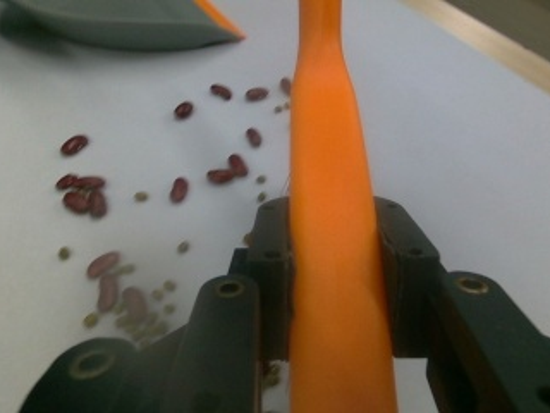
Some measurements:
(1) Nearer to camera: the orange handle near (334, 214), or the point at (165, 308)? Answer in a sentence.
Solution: Depth-wise, of the orange handle near (334, 214) and the point at (165, 308), the nearer is the orange handle near (334, 214).
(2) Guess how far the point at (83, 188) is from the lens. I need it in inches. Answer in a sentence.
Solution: Along the camera's viewing axis, the point at (83, 188) is 7.8 in out.
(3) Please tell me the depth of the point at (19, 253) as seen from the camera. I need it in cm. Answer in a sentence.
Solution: From the lens, the point at (19, 253) is about 17.4 cm away.
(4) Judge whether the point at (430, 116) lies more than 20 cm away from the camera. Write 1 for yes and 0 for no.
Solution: 1
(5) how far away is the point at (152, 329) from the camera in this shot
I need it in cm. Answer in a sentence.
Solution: Relative to the camera, the point at (152, 329) sits at a depth of 15.7 cm.
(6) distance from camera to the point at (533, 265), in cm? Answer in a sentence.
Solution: The z-distance from the camera to the point at (533, 265) is 19.3 cm.
